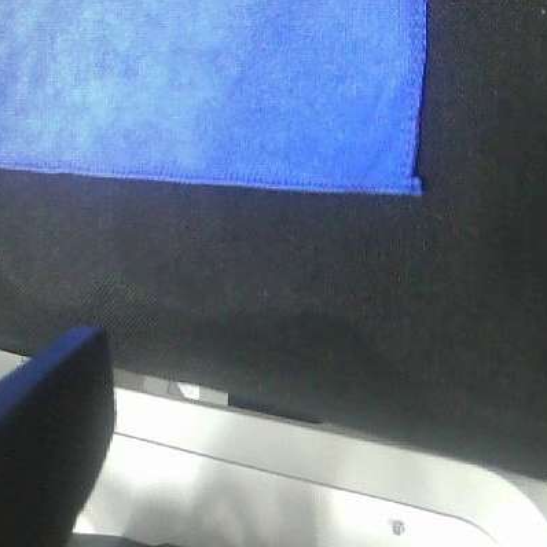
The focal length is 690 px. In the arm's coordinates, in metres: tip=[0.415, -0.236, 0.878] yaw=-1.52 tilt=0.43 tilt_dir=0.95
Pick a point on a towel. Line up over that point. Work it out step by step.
Towel: at (187, 35)
Going straight down, the gripper lands at: (460, 251)
Gap right in the picture ≈ -0.108 m
Gap up in the picture ≈ 0.078 m
Picture right, in the arm's axes = (cos(yaw), sin(yaw)) = (cos(-1.52), sin(-1.52)) = (0.051, -0.999)
Picture up, in the arm's axes = (-sin(yaw), cos(yaw)) = (0.999, 0.051)
Move = gap right × picture right + gap up × picture up = -0.108 × (0.051, -0.999) + 0.078 × (0.999, 0.051) = (0.072, 0.112) m
Target = tip + move = (0.415, -0.236) + (0.072, 0.112) = (0.487, -0.124) m
Length of the move = √(0.072² + 0.112²) = 0.133 m
Lined up to begin with (within 0.02 m)? 0.133 ≥ 0.02, so no
